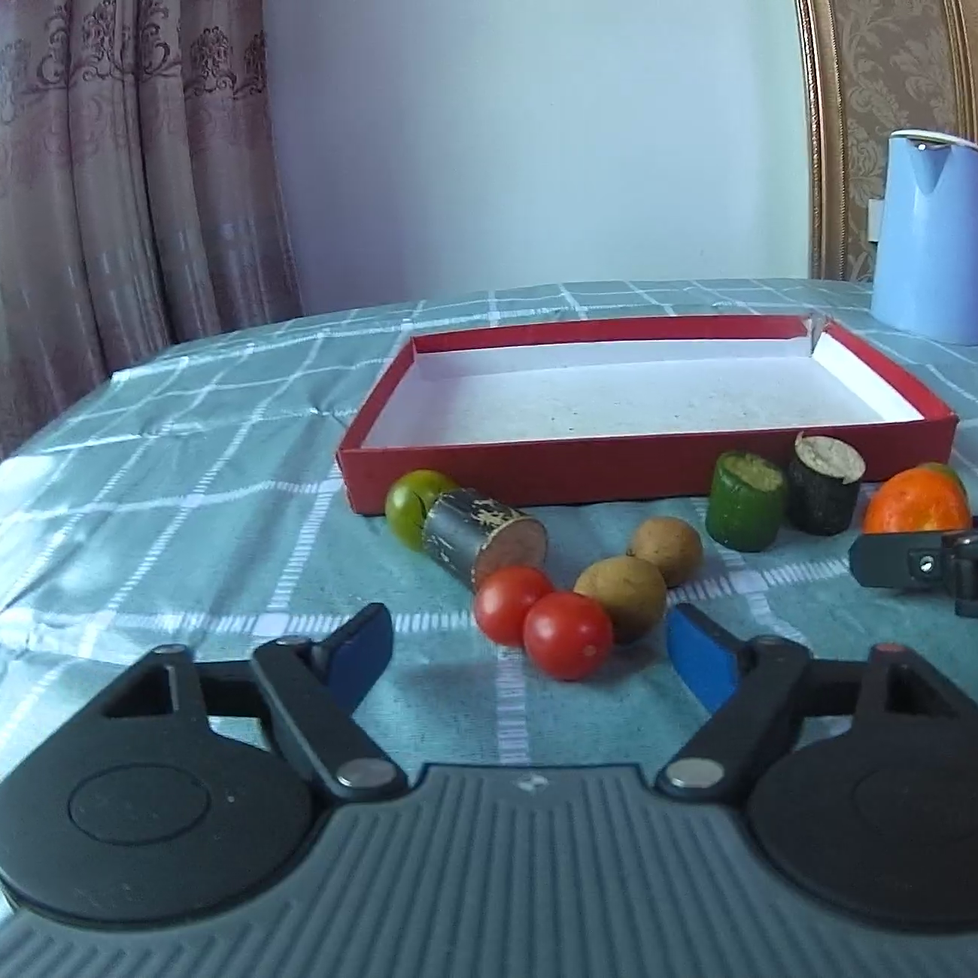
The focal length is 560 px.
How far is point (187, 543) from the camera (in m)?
0.239
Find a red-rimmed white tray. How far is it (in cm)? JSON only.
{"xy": [599, 408], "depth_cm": 33.6}
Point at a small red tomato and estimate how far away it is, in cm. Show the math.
Position in the image: (566, 630)
Edge pixels: (533, 605), (601, 662)
Apparent size = √((601 − 533)² + (662 − 605)²) = 89 px
Real size ≈ 2.5 cm
Depth = focal length × real size ÷ apparent size = 560 × 2.5 ÷ 89 = 15.7 cm
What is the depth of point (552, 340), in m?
0.398
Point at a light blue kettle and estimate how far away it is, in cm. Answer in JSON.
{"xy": [933, 242], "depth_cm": 43.5}
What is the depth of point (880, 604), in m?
0.172
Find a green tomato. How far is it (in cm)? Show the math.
Position in the image: (411, 497)
Edge pixels: (395, 535), (435, 471)
Apparent size = √((435 − 395)² + (535 − 471)²) = 75 px
Real size ≈ 3.0 cm
Depth = focal length × real size ÷ apparent size = 560 × 3.0 ÷ 75 = 22.4 cm
